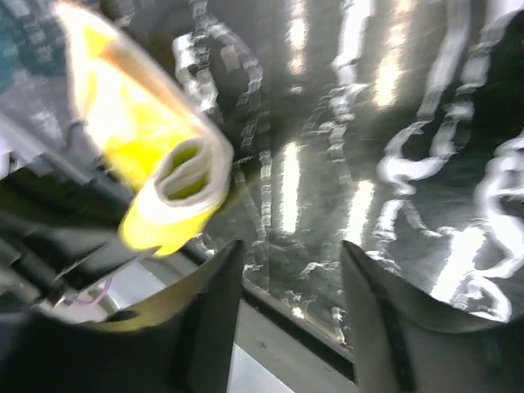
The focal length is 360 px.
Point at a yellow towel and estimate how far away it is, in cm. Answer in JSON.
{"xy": [157, 141], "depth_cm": 23.8}
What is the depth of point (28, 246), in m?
0.26
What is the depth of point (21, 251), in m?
0.26
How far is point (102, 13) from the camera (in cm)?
22.3
